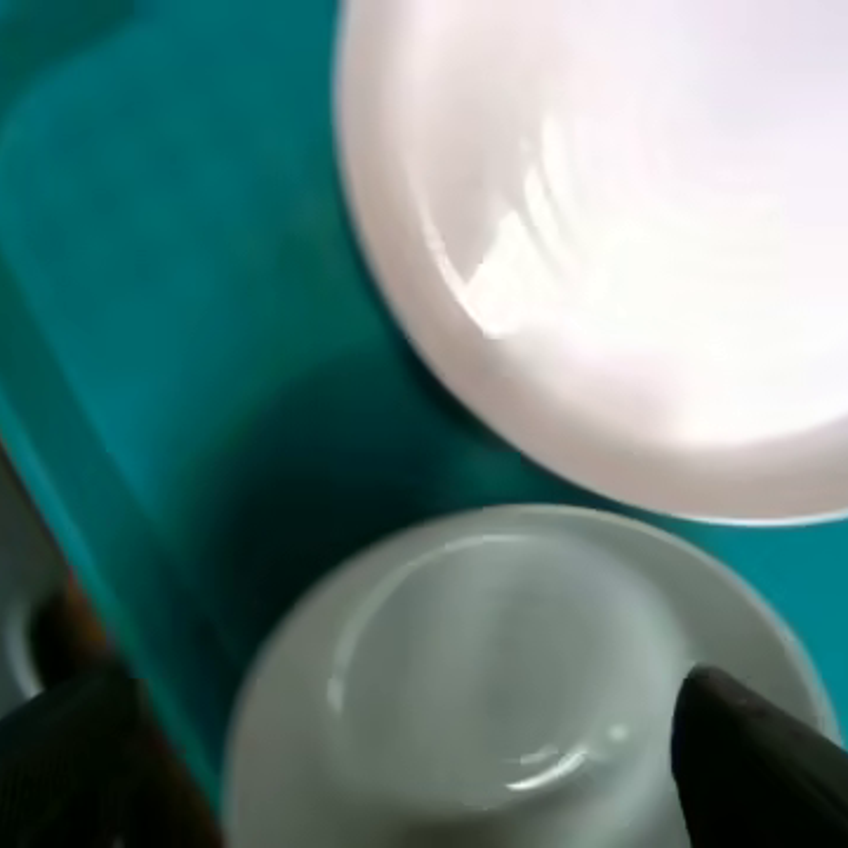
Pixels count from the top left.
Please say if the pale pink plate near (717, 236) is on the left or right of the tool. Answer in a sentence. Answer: The pale pink plate near (717, 236) is positioned to the gripper's right.
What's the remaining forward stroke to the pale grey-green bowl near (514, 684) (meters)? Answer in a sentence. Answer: Ignoring sideways offset, the pale grey-green bowl near (514, 684) is ahead of the fingertips along the tool axis by 0.077 m.
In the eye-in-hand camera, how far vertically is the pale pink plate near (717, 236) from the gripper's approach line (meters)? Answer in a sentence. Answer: In the gripper frame, the pale pink plate near (717, 236)'s up/down displacement from the approach line is 0.032 m up.
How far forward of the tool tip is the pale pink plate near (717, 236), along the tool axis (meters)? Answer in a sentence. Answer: For the fingertips to be even with the pale pink plate near (717, 236), the arm must advance 0.114 m.
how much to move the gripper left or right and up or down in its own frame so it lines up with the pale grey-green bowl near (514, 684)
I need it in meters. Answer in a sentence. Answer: The sideways and vertical offset from the gripper's axis to the pale grey-green bowl near (514, 684) is 0.027 m to the right and 0.074 m down.
